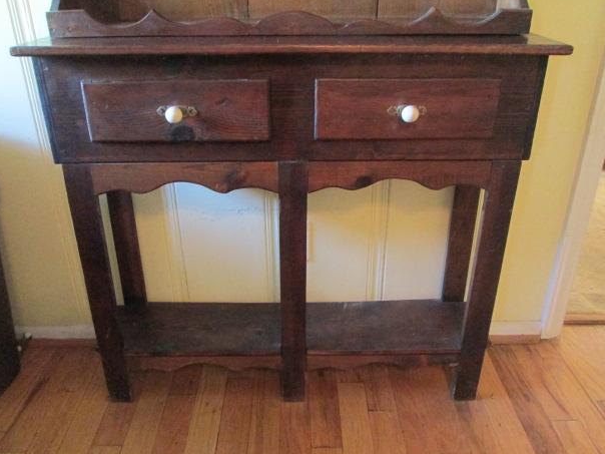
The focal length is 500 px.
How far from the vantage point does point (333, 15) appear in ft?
3.59

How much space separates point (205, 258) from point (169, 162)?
48cm

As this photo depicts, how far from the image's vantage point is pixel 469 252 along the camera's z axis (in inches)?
53.3

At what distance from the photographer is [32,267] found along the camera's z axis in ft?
4.52

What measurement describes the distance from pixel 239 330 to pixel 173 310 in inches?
8.6

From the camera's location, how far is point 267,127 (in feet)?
2.99

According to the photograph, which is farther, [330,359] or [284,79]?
[330,359]

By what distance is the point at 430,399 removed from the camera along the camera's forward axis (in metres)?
1.29

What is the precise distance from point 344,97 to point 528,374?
96 centimetres

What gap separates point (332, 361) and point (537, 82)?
0.74 m

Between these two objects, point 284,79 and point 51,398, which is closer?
point 284,79

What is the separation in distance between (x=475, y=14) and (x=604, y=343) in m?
1.03

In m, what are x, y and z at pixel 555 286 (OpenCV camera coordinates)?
(0.71, 0.16, 1.41)

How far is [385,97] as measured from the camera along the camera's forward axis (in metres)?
0.90

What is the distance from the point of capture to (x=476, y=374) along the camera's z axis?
4.08ft

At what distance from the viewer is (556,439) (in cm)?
118

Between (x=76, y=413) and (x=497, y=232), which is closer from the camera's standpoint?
(x=497, y=232)

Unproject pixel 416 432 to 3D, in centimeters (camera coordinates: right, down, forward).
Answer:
(27, 48, 119)

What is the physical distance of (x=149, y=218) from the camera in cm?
134

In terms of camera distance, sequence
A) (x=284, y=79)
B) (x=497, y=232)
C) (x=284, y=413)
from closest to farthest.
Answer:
(x=284, y=79), (x=497, y=232), (x=284, y=413)

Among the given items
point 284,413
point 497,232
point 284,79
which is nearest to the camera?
point 284,79

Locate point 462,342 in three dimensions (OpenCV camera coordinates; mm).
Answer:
(377, 272, 1197)

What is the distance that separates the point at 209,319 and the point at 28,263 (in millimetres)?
520
